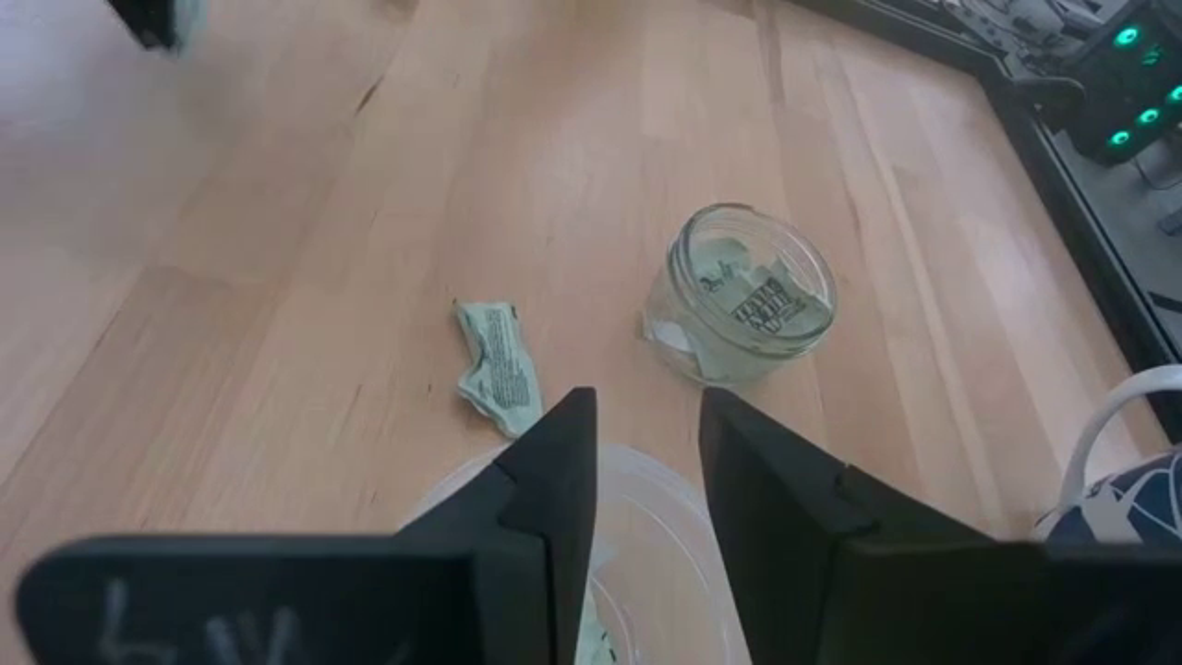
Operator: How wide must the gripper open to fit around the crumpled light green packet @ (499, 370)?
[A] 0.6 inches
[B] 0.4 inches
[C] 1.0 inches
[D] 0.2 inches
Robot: [C] 1.0 inches
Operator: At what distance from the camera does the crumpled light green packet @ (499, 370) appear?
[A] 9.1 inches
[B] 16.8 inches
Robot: [A] 9.1 inches
